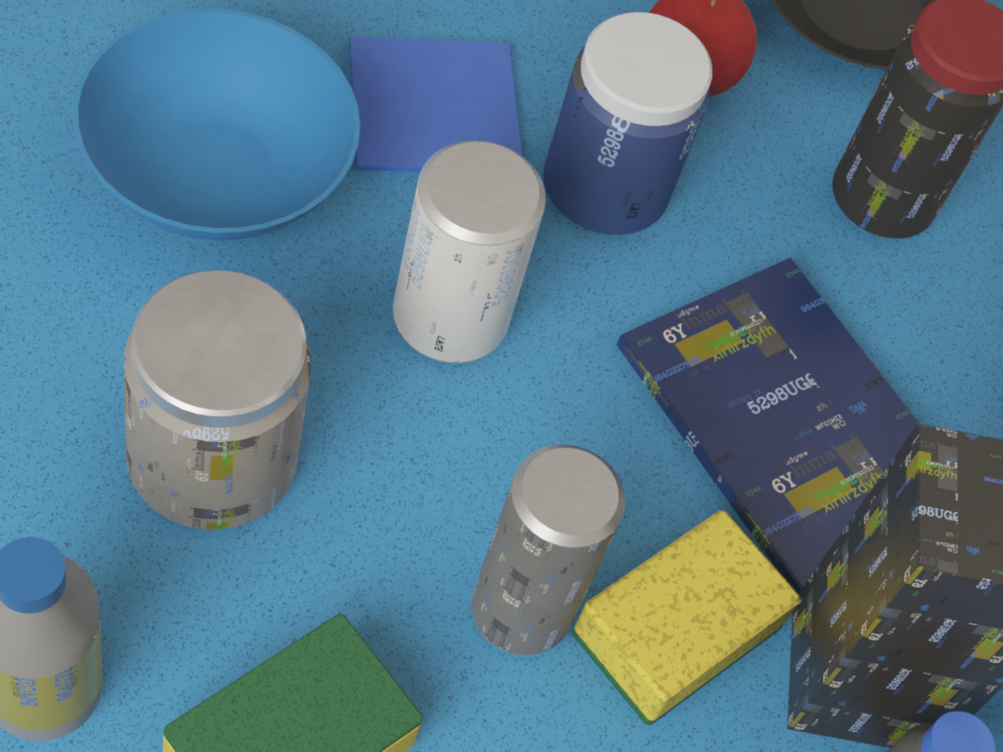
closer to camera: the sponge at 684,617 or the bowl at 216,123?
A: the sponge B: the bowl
A: the sponge
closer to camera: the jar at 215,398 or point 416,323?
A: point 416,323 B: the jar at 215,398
B: the jar at 215,398
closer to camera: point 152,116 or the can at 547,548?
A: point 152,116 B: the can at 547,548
B: the can at 547,548
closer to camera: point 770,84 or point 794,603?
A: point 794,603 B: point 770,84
A: point 794,603
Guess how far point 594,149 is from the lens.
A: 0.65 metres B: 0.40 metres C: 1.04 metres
C: 1.04 metres
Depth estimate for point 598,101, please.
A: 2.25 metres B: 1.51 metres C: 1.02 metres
C: 1.02 metres
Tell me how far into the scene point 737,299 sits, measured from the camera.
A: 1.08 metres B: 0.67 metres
A: 1.08 metres
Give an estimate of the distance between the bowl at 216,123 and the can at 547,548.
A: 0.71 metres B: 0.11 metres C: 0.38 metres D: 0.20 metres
C: 0.38 metres
